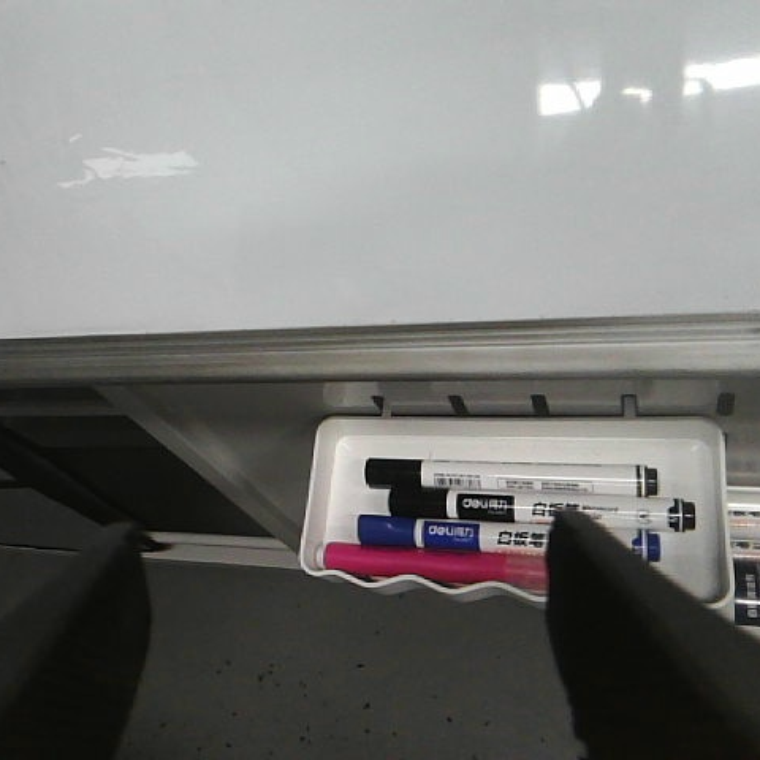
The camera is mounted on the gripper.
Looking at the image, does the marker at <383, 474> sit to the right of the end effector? Yes.
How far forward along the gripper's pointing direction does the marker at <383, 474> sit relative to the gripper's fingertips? 266 mm.
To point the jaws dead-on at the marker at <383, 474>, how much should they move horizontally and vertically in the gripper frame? Right: 26 mm, then down: 129 mm.
